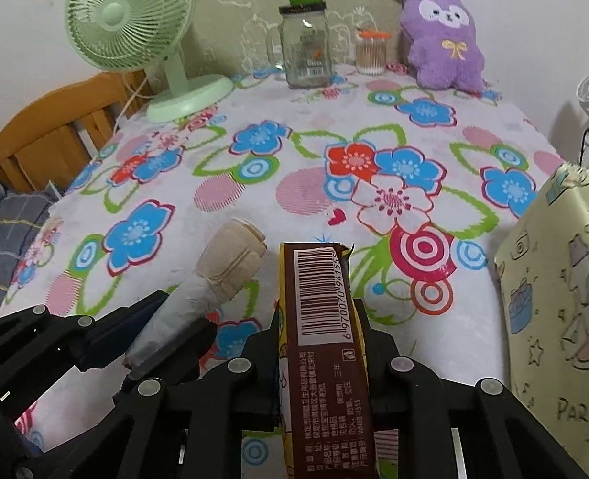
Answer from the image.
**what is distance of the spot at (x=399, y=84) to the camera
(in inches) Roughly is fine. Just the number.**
16

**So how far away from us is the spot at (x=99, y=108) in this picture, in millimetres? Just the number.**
557

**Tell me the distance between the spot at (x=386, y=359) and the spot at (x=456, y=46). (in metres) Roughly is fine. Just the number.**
0.47

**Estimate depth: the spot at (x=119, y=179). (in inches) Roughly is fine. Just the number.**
13

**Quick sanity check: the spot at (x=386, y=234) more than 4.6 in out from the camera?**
yes

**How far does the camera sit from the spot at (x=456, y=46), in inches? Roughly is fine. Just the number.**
13

